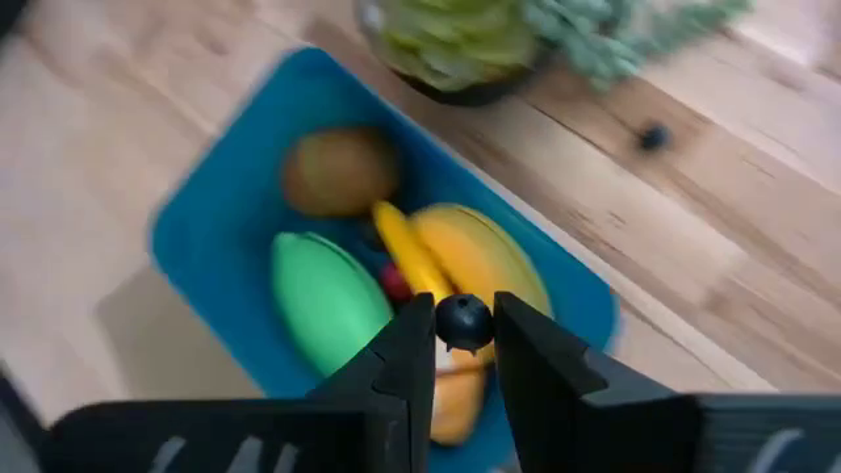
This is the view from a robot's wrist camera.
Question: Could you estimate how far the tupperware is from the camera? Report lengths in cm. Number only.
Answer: 22.1

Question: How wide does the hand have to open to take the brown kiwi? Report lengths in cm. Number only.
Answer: 5.7

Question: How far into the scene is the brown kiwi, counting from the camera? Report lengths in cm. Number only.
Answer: 20.1

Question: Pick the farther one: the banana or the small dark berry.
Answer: banana

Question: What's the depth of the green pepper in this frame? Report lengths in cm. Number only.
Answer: 20.1

